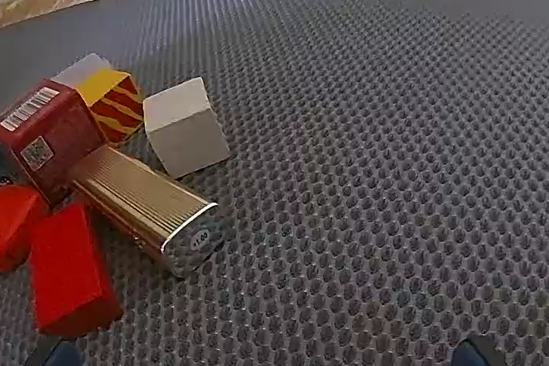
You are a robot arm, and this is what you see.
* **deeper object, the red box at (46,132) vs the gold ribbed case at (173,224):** red box
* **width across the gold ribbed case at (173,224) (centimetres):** 3.0
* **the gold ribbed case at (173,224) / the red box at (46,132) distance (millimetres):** 99
